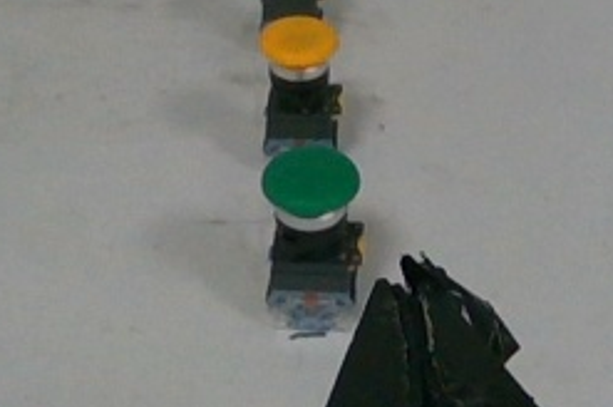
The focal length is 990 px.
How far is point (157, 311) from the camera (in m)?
0.43
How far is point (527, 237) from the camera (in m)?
0.46
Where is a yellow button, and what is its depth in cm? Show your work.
Pixel: (299, 43)
Edge pixels: (259, 42), (336, 42)
Size in pixels = 336 - 259 = 77 px
Real size ≈ 3.6 cm
Distance from the camera = focal length * real size / size in pixels = 990 * 3.6 / 77 = 46.3 cm
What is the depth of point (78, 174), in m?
0.51
